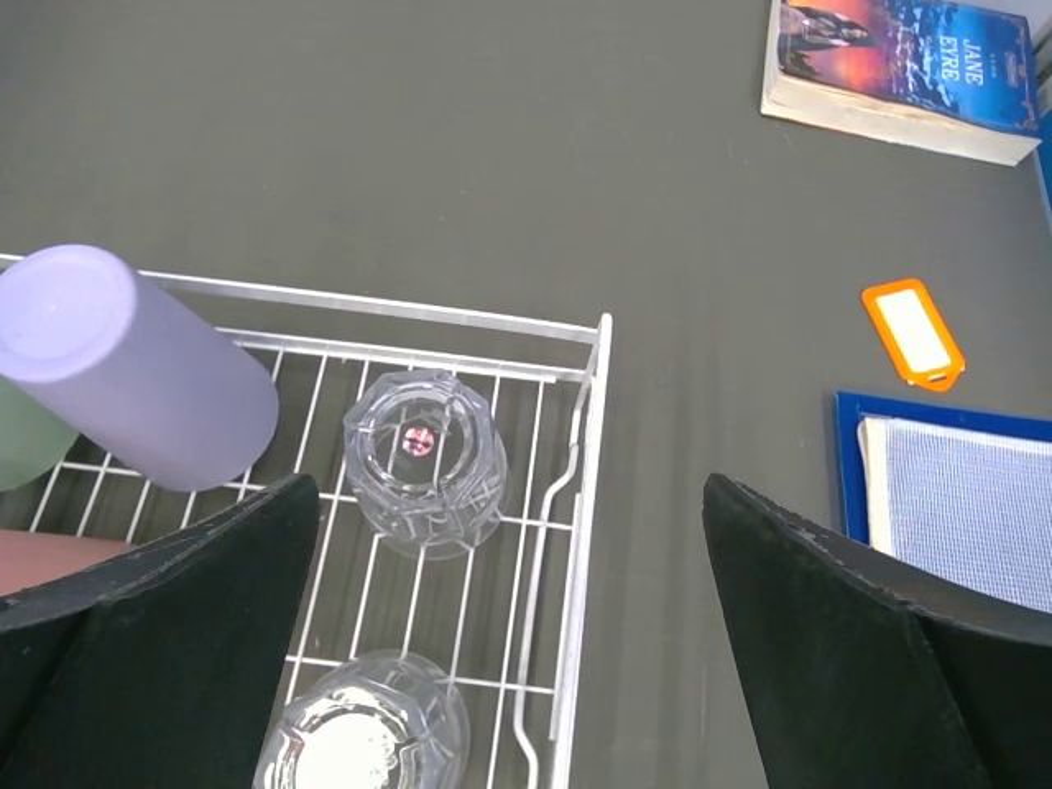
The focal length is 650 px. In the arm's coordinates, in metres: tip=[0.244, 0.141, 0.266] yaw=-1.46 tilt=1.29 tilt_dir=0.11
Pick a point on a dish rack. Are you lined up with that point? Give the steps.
Dish rack: at (495, 612)
Going straight down, the gripper lands at: (506, 607)
Offset right in the picture ~ -0.006 m
Offset up in the picture ~ -0.002 m
Picture right, in the arm's axes = (cos(yaw), sin(yaw)) = (cos(-1.46), sin(-1.46)) = (0.111, -0.994)
Picture up, in the arm's axes = (-sin(yaw), cos(yaw)) = (0.994, 0.111)
Move = offset right * picture right + offset up * picture up = -0.006 * (0.111, -0.994) + (-0.002) * (0.994, 0.111) = (-0.003, 0.006) m
Goal = tip + move = (0.244, 0.141) + (-0.003, 0.006) = (0.241, 0.147) m
Length of the move = sqrt((-0.003)**2 + 0.006**2) = 0.007 m
Lined up (within 0.02 m)? 0.007 < 0.02, so yes
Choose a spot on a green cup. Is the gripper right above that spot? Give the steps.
Green cup: at (38, 439)
Going straight down, the gripper lands at: (506, 607)
Offset right in the picture ~ -0.269 m
Offset up in the picture ~ 0.084 m
Picture right, in the arm's axes = (cos(yaw), sin(yaw)) = (cos(-1.46), sin(-1.46)) = (0.111, -0.994)
Picture up, in the arm's axes = (-sin(yaw), cos(yaw)) = (0.994, 0.111)
Move = offset right * picture right + offset up * picture up = -0.269 * (0.111, -0.994) + 0.084 * (0.994, 0.111) = (0.054, 0.277) m
Goal = tip + move = (0.244, 0.141) + (0.054, 0.277) = (0.298, 0.418) m
Length of the move = sqrt(0.054**2 + 0.277**2) = 0.282 m
Lined up (within 0.02 m)? 0.282 >= 0.02, so no
